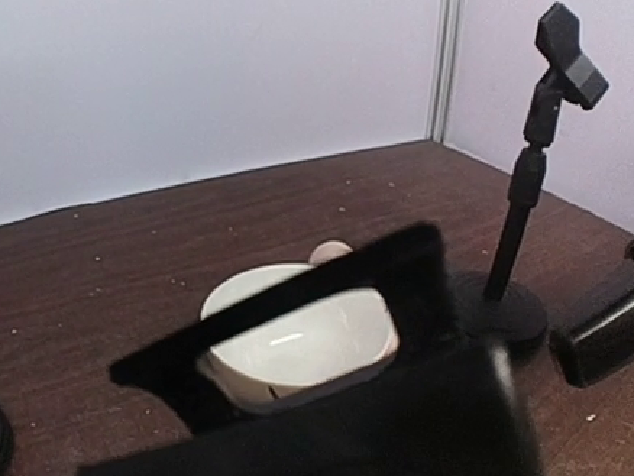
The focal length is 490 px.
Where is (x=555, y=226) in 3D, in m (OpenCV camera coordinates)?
(0.306, -0.015, 0.576)

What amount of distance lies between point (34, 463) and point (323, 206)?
42.1 centimetres

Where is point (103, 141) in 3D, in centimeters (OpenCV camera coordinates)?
(-26.3, -12.1, 55.5)

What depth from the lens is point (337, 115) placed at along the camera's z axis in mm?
751

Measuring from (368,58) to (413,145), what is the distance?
16.6cm

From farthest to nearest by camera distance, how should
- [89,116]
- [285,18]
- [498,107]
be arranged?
1. [498,107]
2. [285,18]
3. [89,116]

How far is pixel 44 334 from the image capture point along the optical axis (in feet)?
1.112

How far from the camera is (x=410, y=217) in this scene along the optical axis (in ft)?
1.863

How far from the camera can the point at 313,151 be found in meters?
0.757

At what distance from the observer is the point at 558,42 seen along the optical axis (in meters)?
0.283

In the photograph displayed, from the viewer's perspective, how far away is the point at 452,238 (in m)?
0.530

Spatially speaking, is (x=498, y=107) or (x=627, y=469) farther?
(x=498, y=107)

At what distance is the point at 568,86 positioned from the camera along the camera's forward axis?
0.304 m

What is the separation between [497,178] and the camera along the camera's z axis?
709mm

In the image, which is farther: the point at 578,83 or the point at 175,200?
the point at 175,200

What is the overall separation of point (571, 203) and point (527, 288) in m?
0.281

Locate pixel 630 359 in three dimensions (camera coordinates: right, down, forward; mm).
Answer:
(81, 31, 106)

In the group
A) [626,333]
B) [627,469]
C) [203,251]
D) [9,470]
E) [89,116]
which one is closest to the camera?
[626,333]

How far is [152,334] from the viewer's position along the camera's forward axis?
1.165 feet

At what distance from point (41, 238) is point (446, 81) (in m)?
0.719

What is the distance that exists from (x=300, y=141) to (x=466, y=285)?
0.406 metres

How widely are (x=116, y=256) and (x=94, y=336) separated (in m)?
0.120

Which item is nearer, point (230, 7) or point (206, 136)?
point (230, 7)
